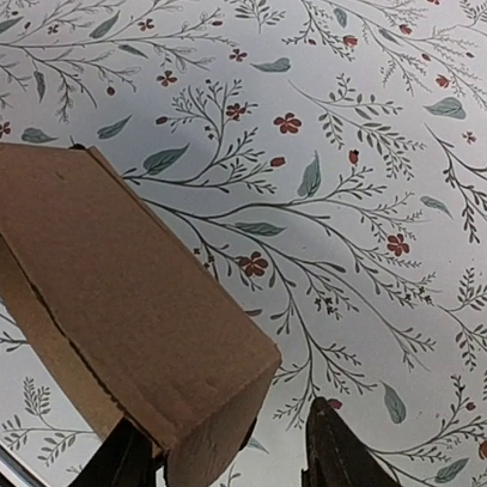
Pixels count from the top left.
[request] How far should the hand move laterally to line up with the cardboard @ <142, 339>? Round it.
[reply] 2 cm left
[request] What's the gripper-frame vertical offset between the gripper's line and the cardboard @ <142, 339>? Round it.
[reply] 2 cm up
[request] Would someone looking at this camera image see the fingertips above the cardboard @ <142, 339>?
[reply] no
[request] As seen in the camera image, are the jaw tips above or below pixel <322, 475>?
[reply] above
